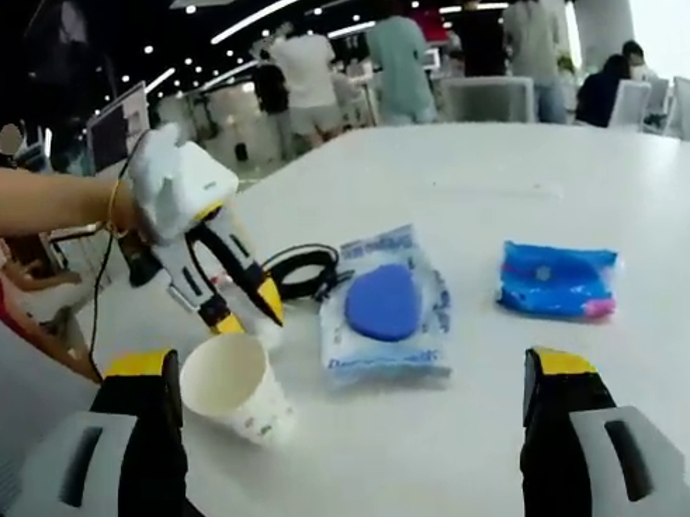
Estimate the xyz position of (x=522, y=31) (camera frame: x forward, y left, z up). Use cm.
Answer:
(120.0, -112.0, 137.9)

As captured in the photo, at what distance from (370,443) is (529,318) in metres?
0.181

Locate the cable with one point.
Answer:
(301, 271)

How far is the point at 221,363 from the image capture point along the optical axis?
0.658ft

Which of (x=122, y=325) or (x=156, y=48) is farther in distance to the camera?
(x=156, y=48)

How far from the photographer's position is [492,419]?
0.177 metres

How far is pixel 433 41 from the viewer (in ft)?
7.698

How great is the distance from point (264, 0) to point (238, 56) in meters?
1.388

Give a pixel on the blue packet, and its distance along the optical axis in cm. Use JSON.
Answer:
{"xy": [557, 281], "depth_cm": 24.4}

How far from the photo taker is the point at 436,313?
27.0 cm

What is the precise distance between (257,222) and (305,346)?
35.1 cm

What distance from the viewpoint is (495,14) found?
1.557m

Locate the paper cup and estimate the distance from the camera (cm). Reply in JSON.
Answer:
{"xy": [235, 388], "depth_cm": 19.7}

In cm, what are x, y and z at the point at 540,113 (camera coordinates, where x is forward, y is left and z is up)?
(151.5, -132.9, 94.3)

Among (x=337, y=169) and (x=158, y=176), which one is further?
(x=337, y=169)

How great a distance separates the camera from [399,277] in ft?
1.074

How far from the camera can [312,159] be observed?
2.953 ft

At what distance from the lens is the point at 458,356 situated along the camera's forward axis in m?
0.235

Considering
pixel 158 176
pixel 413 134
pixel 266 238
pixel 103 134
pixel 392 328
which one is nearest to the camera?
pixel 158 176

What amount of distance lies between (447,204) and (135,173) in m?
0.436
